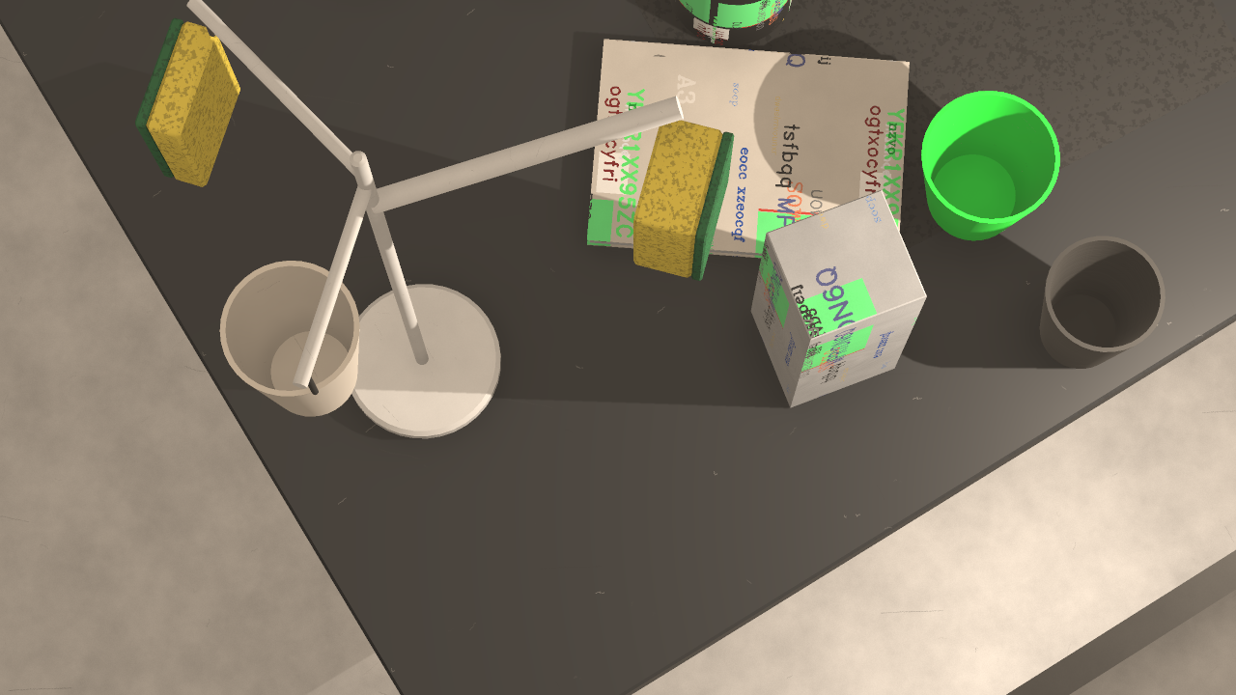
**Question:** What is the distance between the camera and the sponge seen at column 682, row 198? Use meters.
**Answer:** 1.44 m

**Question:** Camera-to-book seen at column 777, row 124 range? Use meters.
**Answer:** 1.87 m

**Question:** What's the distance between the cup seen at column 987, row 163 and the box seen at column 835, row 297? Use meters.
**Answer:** 0.27 m

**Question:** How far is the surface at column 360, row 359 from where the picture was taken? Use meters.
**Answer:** 1.83 m

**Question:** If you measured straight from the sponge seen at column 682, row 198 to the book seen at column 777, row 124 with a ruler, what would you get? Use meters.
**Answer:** 0.44 m

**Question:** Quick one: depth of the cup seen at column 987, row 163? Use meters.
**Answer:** 1.87 m

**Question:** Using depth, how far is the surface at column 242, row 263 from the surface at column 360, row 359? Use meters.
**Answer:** 0.11 m

